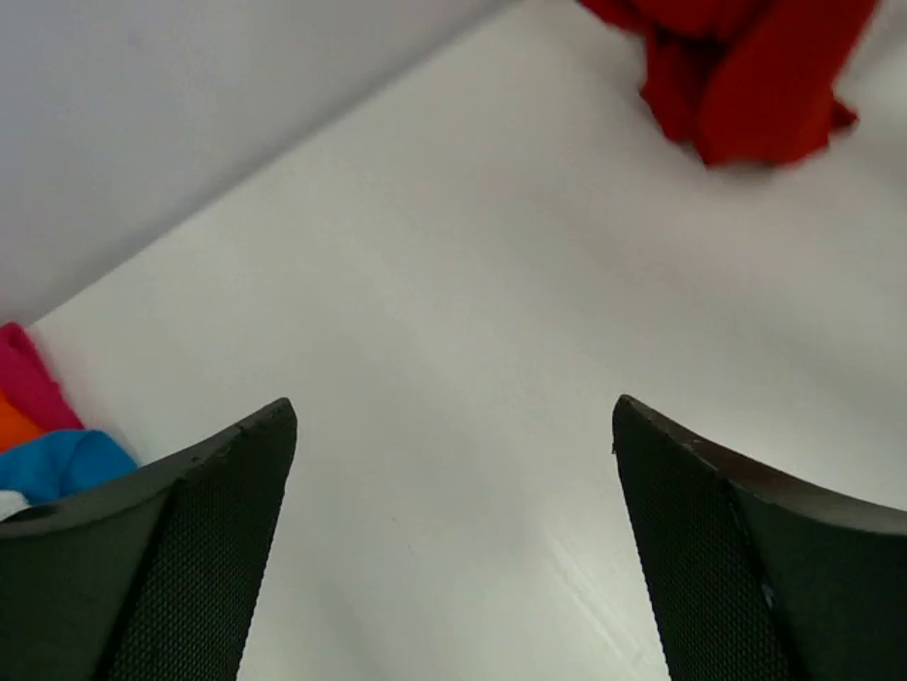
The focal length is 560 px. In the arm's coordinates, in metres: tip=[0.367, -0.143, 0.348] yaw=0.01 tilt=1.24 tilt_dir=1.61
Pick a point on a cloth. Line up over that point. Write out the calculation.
Cloth: at (741, 71)
Going straight down, the gripper lands at: (501, 504)
Gap right in the picture ≈ 0.209 m
Gap up in the picture ≈ 0.319 m
Picture right, in the arm's axes = (cos(yaw), sin(yaw)) = (cos(0.01), sin(0.01)) = (1.000, 0.010)
Picture up, in the arm's axes = (-sin(yaw), cos(yaw)) = (-0.010, 1.000)
Move = gap right · picture right + gap up · picture up = 0.209 · (1.000, 0.010) + 0.319 · (-0.010, 1.000) = (0.206, 0.321) m
New position = tip + move = (0.367, -0.143) + (0.206, 0.321) = (0.573, 0.178) m
Distance to move = √(0.206² + 0.321²) = 0.381 m
Lined up to begin with (within 0.02 m)? 0.381 ≥ 0.02, so no
